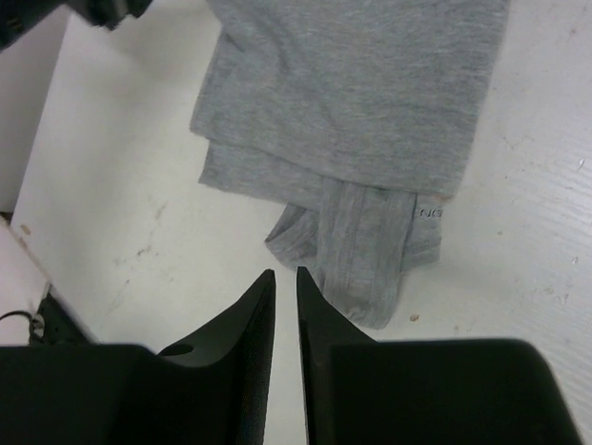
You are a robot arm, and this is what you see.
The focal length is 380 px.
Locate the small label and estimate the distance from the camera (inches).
[432, 213], 8.5 inches
